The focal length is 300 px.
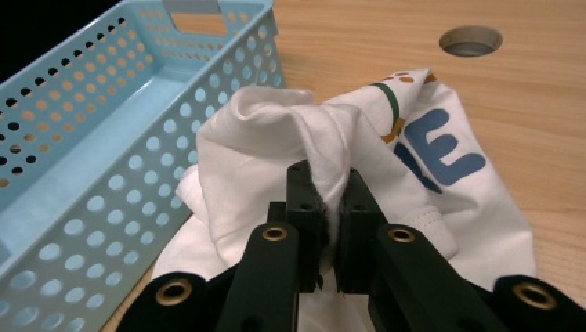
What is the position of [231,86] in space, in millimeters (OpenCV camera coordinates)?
(-45, -58, 220)

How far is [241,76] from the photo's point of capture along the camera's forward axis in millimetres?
225

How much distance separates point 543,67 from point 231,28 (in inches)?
10.11

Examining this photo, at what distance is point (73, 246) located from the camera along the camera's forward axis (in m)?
0.16

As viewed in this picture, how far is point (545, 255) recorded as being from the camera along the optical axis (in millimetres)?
156

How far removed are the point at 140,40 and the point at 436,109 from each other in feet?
1.10

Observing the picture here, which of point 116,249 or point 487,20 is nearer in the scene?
point 116,249

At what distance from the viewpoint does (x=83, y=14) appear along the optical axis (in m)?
0.96

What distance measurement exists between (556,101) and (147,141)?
0.899 ft

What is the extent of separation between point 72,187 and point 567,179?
15.31 inches

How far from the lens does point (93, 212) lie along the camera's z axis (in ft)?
0.53

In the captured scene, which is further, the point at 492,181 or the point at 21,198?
the point at 21,198

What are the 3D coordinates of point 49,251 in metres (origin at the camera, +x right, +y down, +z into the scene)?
(-0.122, 0.043, 0.149)

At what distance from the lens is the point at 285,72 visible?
31.0 centimetres

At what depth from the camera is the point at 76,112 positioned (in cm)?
31.3

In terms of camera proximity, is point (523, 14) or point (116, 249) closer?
point (116, 249)

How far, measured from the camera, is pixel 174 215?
21.2 centimetres
